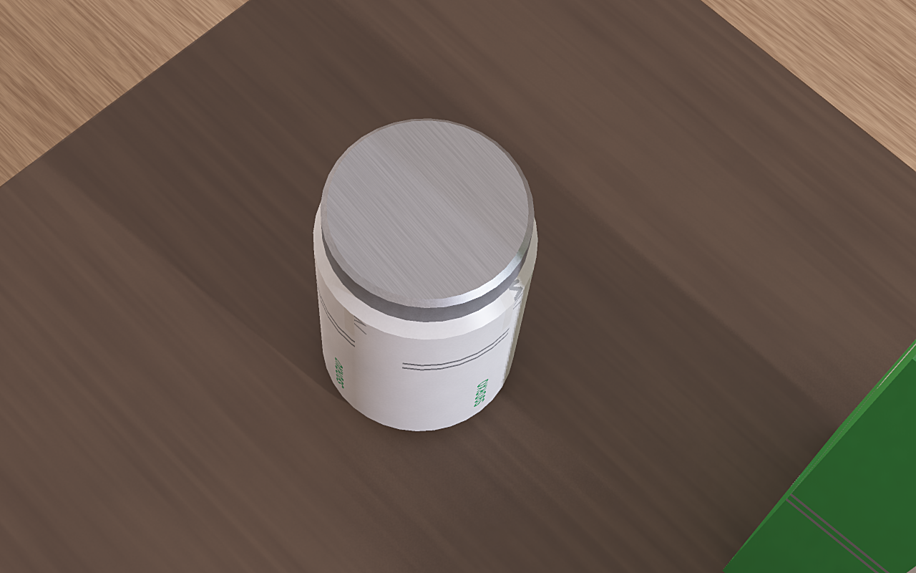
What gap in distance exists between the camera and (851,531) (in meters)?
0.426

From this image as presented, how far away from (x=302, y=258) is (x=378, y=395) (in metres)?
0.084

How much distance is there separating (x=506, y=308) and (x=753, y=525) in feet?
0.470

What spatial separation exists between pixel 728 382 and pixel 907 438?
19.1 cm

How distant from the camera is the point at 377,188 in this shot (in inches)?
17.93

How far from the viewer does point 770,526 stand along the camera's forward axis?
0.465m

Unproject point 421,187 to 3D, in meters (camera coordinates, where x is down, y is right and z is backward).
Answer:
(-0.032, -0.011, -0.456)

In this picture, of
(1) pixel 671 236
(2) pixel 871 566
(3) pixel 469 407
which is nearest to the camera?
(2) pixel 871 566

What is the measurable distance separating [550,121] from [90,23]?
1.165 meters

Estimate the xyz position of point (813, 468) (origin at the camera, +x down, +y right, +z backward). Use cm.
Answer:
(5.3, 10.4, -41.9)

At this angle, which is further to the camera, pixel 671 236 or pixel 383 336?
pixel 671 236

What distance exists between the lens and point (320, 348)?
21.80 inches

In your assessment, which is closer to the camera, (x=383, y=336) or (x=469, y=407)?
(x=383, y=336)

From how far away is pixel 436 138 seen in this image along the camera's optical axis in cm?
46.4

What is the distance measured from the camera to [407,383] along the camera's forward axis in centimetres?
49.2

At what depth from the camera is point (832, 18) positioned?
170.5 centimetres

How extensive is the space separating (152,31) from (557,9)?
1.108 meters

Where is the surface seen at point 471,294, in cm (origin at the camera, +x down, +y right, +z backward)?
(0.2, 0.4, -44.2)

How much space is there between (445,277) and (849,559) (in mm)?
151

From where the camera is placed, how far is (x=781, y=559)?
0.478 meters

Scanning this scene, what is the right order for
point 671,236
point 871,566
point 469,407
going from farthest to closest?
point 671,236 > point 469,407 > point 871,566

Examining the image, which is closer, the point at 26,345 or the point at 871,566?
the point at 871,566

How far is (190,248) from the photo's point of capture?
569 mm
